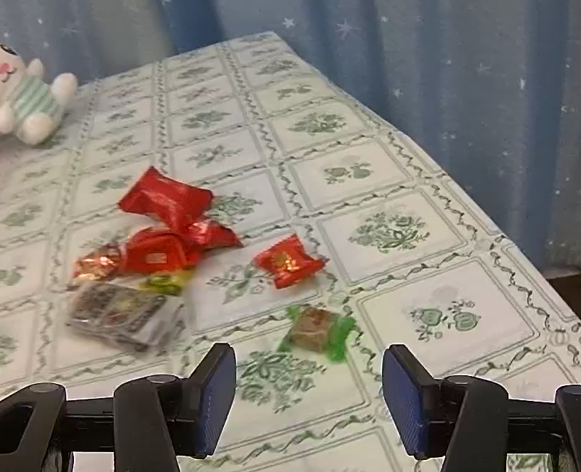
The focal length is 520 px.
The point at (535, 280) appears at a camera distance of 30.0 centimeters.
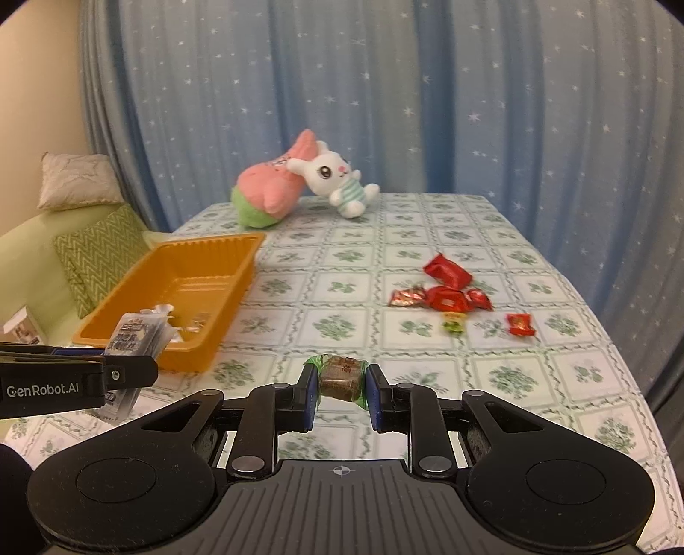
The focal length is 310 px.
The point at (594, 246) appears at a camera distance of 71.3 centimeters.
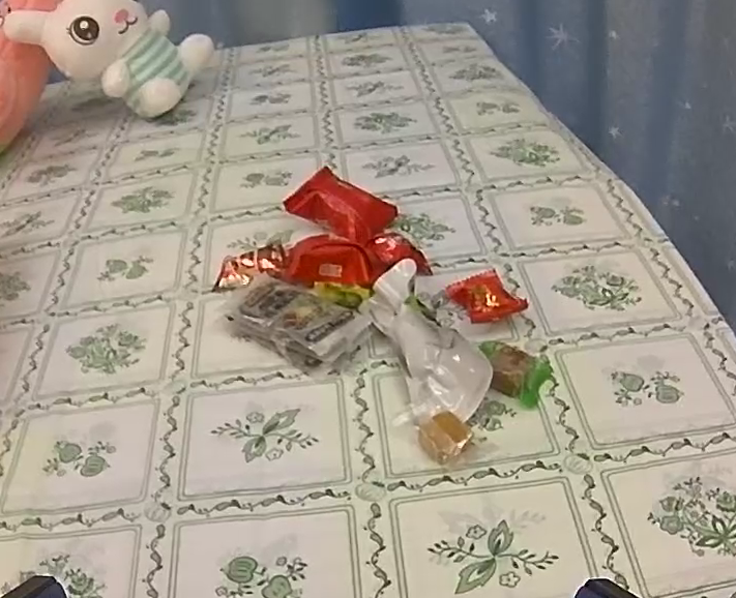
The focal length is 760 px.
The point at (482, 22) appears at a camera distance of 93.9 centimeters.
